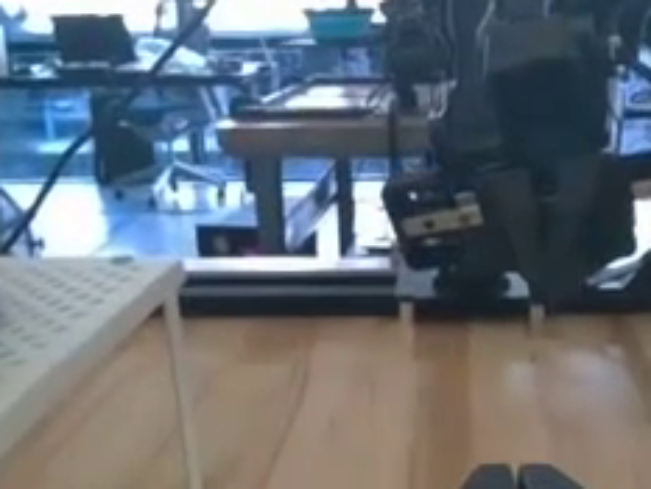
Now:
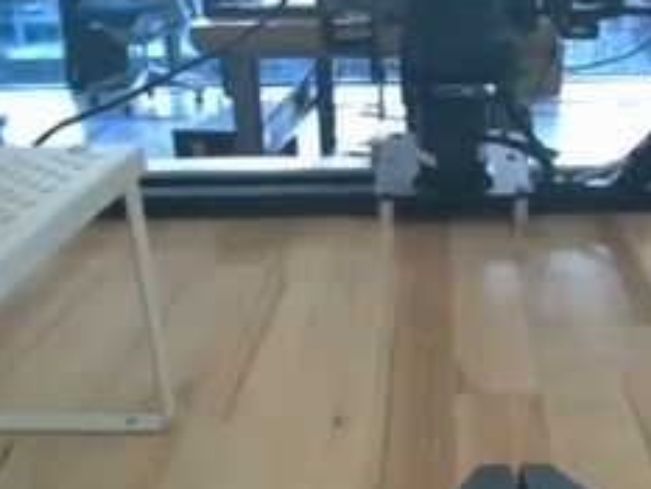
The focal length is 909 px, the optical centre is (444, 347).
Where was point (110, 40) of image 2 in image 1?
[137, 137]
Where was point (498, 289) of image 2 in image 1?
[515, 389]
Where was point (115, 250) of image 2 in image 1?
[147, 348]
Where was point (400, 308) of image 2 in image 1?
[420, 408]
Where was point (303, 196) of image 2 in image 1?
[327, 297]
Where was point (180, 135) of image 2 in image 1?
[203, 230]
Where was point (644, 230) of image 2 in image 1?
out of view
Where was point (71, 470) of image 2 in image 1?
out of view
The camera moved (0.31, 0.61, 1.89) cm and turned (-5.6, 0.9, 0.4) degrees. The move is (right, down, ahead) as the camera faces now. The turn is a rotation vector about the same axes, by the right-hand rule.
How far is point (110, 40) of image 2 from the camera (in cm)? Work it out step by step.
Match in image 1: (137, 137)
Lens distortion: small
With the camera's turn undone = (137, 137) rotated by (5.6, -0.9, -0.4) degrees = (110, 42)
Disparity in y = 42 − 40 = 2 px, too small to triangulate
Estimated depth ≈ 360.1 cm
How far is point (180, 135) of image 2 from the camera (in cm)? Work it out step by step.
Match in image 1: (203, 230)
Lens distortion: small
With the camera's turn undone = (203, 230) rotated by (5.6, -0.9, -0.4) degrees = (182, 139)
Disparity in y = 139 − 135 = 4 px, too small to triangulate
Estimated depth ≈ 257.7 cm
